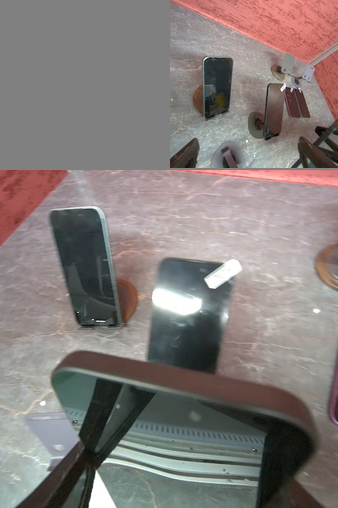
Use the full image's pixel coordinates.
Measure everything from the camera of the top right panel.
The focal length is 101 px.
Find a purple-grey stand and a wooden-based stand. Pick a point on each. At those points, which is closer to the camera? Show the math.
Purple-grey stand: at (227, 159), depth ≈ 24.4 cm
Wooden-based stand: at (196, 99), depth ≈ 28.0 cm
Depths: 24.4 < 28.0
Answer: purple-grey stand
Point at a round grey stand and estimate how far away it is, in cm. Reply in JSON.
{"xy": [253, 125], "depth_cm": 33.9}
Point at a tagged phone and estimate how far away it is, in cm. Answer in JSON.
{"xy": [274, 111], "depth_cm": 28.5}
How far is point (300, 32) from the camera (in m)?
0.61
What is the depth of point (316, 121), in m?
0.53
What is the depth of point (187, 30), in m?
0.38
